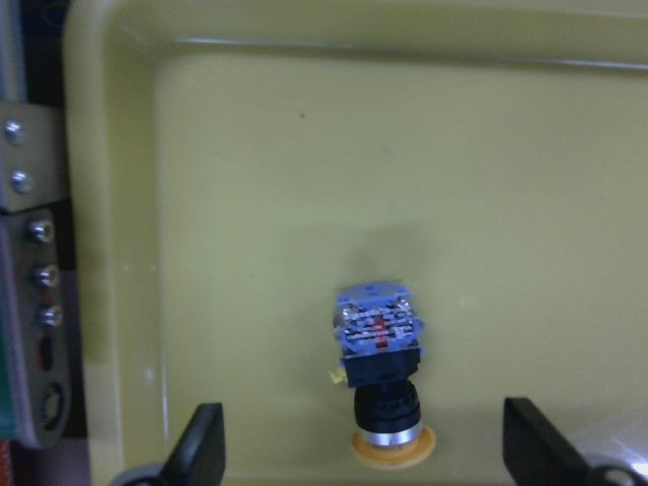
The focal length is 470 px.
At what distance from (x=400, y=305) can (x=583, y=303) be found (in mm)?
107

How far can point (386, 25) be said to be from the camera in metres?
0.20

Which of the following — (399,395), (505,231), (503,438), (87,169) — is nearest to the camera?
(503,438)

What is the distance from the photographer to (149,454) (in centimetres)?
23.7

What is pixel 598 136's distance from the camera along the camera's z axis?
23.0 cm

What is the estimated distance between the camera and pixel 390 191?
0.765 feet

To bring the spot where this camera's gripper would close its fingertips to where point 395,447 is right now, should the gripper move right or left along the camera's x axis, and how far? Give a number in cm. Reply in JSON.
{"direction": "right", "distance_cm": 2.1}

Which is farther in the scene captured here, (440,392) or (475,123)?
(440,392)

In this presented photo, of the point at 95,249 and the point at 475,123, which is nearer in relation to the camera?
the point at 95,249

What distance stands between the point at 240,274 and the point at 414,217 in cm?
9.2

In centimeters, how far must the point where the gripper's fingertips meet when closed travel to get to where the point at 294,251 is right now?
9.6

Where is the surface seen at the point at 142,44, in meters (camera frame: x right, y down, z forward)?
(-0.080, -0.087, 0.206)

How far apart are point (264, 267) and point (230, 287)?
0.02 meters

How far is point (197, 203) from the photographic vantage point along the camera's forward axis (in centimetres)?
23.0

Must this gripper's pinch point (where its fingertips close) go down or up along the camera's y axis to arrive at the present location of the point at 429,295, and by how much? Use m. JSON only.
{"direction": "up", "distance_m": 0.031}

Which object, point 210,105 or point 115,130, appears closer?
point 115,130

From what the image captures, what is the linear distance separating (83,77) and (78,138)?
0.078ft

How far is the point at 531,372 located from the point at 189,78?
0.23 meters

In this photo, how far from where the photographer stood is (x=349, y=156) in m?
0.23

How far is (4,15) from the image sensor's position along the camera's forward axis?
0.532 feet

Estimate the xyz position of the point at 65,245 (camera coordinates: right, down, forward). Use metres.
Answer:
(-0.121, 0.001, 0.219)

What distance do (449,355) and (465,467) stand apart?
0.221 ft

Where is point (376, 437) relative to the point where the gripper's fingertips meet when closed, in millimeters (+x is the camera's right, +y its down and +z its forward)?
(11, 33, 58)

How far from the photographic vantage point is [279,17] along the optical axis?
199 mm

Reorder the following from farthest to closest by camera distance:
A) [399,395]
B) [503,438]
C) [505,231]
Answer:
[505,231], [399,395], [503,438]

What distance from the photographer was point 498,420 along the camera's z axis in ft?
0.84

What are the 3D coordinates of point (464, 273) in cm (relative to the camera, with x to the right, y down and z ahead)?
(7.1, 1.6, 24.3)
